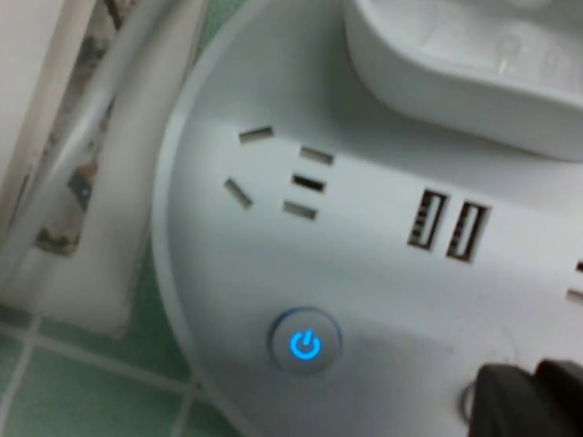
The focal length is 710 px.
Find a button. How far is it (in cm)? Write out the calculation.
Position in the image: (305, 338)
Edges: (270, 346), (340, 336)
Span in pixels = √((340 - 270)² + (346 - 336)²) = 71 px
True span ≈ 1.6 cm
Distance = focal length · true span / span in pixels = 710 · 1.6 / 71 = 16.0 cm
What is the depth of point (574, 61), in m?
0.152
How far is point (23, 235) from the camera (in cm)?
16.0
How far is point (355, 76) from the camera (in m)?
0.152
